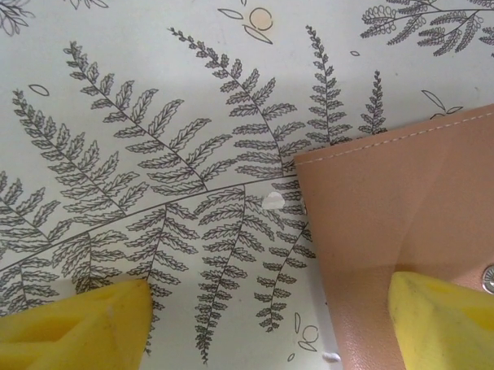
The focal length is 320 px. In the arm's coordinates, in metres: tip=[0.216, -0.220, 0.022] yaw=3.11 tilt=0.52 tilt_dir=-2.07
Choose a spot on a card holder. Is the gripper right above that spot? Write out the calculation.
Card holder: at (420, 197)
Where the gripper would land: (262, 281)
Error right in the picture: about 0.046 m
Error up in the picture: about 0.026 m
Picture right, in the arm's axes = (cos(yaw), sin(yaw)) = (cos(3.11), sin(3.11)) = (-1.000, 0.032)
Picture up, in the arm's axes = (-sin(yaw), cos(yaw)) = (-0.032, -1.000)
Move = error right * picture right + error up * picture up = 0.046 * (-1.000, 0.032) + 0.026 * (-0.032, -1.000) = (-0.047, -0.025) m
New position = tip + move = (0.216, -0.220) + (-0.047, -0.025) = (0.169, -0.245) m
Distance to move = sqrt((-0.047)^2 + (-0.025)^2) = 0.053 m
Lined up (within 0.02 m)? 0.053 >= 0.02, so no
